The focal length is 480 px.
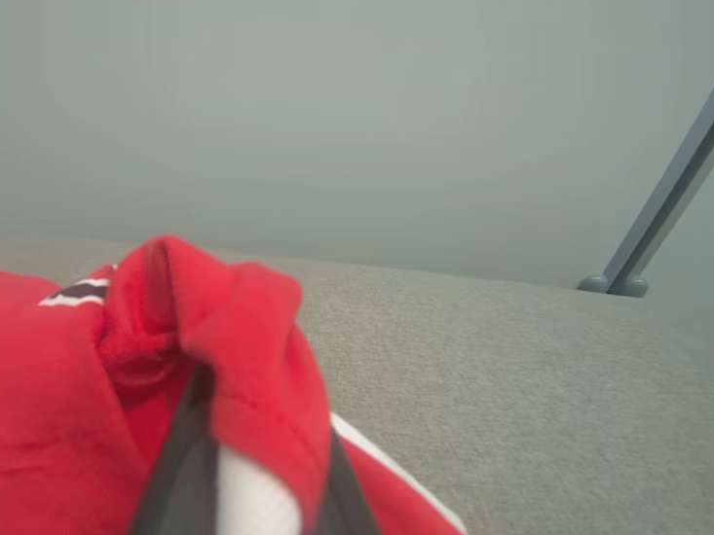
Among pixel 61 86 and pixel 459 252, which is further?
pixel 459 252

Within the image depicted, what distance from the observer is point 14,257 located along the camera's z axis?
0.889 ft

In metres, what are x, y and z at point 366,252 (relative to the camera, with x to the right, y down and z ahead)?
(0.011, -0.020, 0.669)

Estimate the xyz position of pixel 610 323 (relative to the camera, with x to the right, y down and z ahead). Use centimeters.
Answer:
(17.5, 4.0, 38.0)

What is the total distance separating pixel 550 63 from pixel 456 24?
0.125 m

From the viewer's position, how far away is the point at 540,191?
0.680m

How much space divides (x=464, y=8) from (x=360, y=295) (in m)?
0.365

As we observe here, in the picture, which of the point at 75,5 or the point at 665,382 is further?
the point at 75,5

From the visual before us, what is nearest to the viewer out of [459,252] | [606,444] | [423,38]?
[606,444]

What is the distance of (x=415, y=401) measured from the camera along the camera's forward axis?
0.830ft

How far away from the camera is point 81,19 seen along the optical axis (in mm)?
435

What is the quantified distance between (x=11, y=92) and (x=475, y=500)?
569mm

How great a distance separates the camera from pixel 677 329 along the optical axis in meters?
0.404

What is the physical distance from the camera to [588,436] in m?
0.264

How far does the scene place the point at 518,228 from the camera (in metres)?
0.705

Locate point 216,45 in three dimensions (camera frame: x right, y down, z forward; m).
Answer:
(-0.142, -0.230, 0.478)

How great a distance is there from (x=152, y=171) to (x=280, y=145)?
15.5 cm

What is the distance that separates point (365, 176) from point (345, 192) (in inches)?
1.21

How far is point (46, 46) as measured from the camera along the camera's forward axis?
0.443 metres

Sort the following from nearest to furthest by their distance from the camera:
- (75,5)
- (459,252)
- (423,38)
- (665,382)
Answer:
(665,382)
(75,5)
(423,38)
(459,252)

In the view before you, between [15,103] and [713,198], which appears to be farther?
[713,198]

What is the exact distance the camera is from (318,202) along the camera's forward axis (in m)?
0.612

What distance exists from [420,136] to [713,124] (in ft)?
1.268
